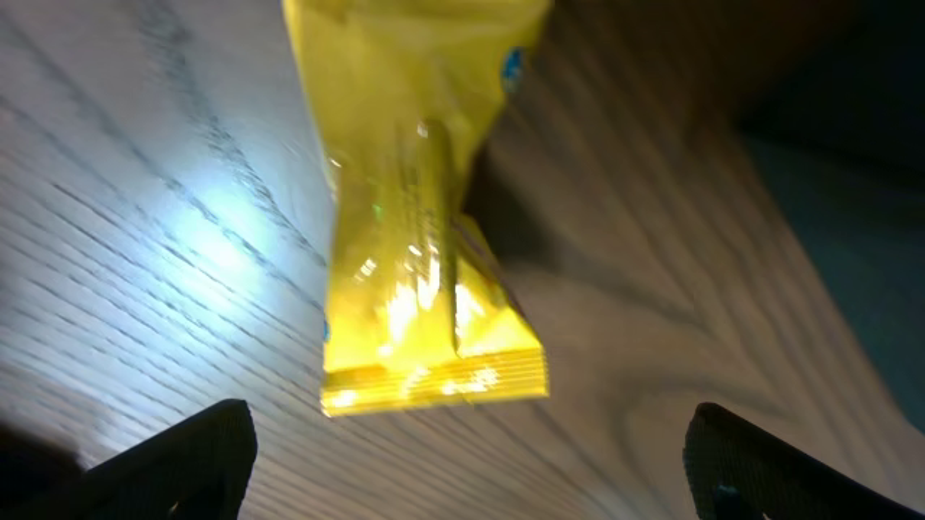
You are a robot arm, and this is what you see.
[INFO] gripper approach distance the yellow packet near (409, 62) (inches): 1.6
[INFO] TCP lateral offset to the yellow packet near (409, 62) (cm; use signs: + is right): -1.2
